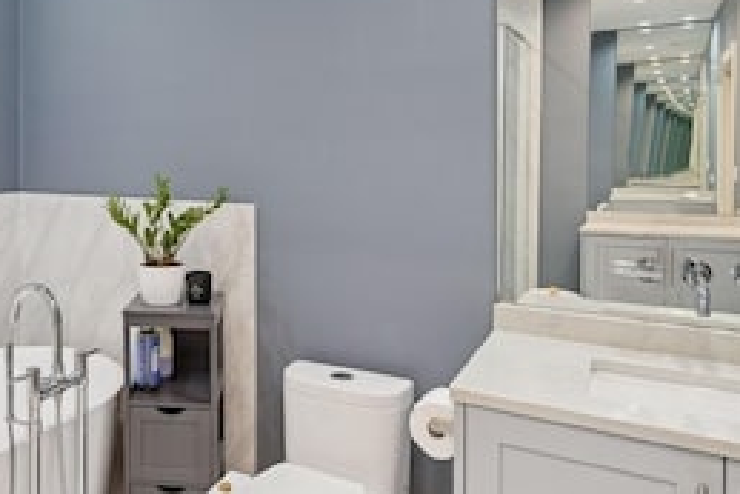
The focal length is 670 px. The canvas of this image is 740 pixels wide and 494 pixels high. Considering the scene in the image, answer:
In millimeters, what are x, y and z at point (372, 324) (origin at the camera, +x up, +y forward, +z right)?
(-234, 2279, -27)

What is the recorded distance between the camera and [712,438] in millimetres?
1465

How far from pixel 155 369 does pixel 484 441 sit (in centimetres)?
118

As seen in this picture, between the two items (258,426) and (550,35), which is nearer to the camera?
(550,35)

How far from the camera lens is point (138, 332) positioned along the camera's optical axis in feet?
7.40

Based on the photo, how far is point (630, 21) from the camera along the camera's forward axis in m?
2.03

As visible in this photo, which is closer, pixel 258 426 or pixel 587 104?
pixel 587 104

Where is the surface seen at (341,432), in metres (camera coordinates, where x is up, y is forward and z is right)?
(-0.53, 2.11, -0.12)

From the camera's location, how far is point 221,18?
7.61ft

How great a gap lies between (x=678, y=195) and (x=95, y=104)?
2.03 m

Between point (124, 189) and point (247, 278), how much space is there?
648 mm

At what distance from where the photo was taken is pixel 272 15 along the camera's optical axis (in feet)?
7.40

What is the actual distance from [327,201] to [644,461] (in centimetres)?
115

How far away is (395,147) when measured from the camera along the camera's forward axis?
7.16 feet

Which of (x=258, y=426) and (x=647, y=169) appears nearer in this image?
(x=647, y=169)

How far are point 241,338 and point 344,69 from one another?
1008 mm

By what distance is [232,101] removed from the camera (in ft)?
7.68

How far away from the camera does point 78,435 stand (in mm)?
1965

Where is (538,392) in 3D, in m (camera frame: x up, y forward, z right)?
(-0.30, 1.63, 0.33)

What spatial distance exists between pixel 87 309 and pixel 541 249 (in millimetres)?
1712

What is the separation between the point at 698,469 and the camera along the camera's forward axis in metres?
1.49
